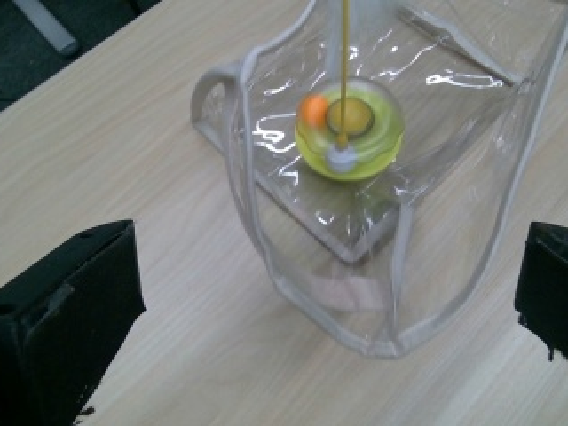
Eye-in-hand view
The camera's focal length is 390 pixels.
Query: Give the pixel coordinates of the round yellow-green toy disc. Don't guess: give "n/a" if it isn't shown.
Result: (352, 134)
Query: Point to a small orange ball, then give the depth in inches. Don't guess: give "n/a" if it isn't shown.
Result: (313, 109), 11.9 in
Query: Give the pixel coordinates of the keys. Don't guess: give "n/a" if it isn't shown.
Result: n/a
